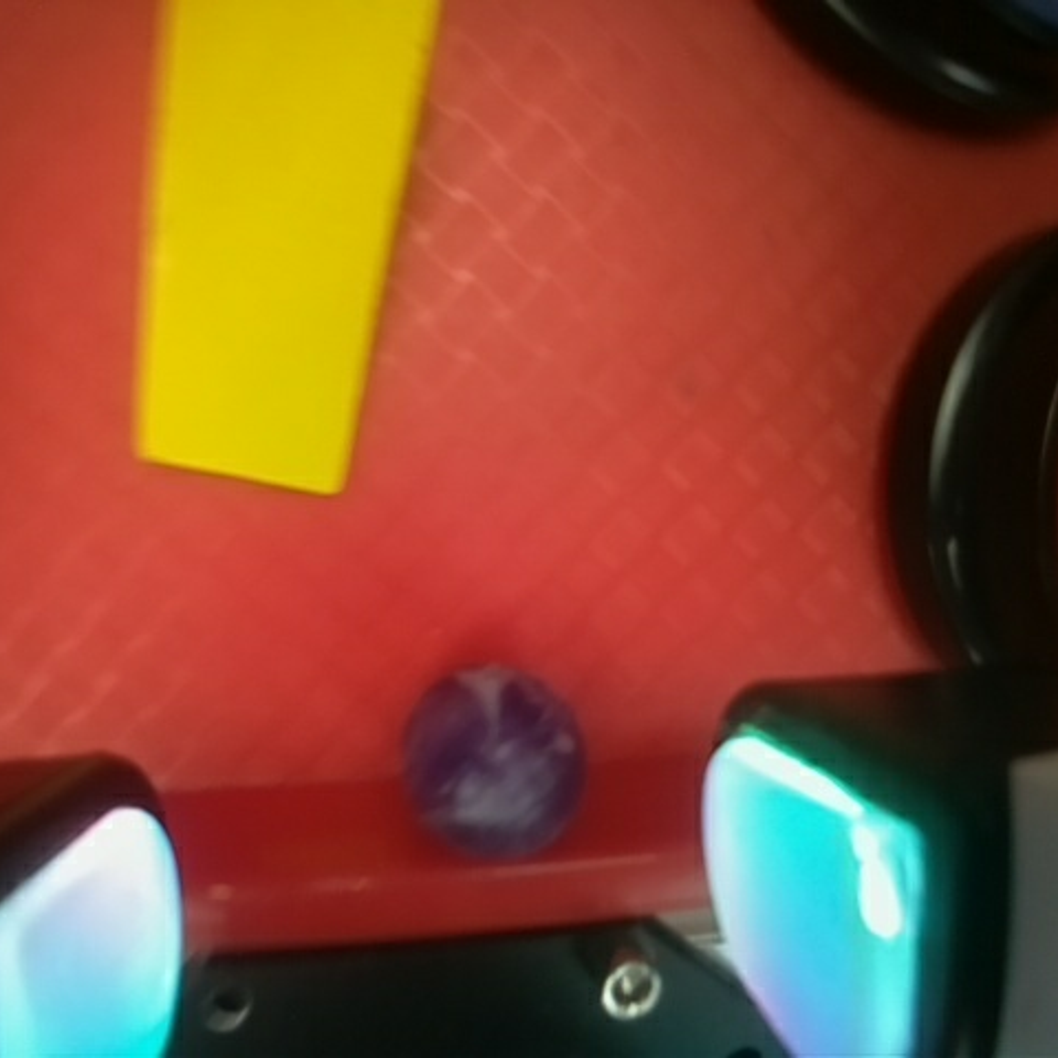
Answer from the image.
<question>Please report the distance between the lens and the ball located at (494,750). [centimeters] Number only.</question>
<answer>9.1</answer>
<question>the ball located at (494,750), width
[centimeters] Number only.</question>
<answer>2.3</answer>
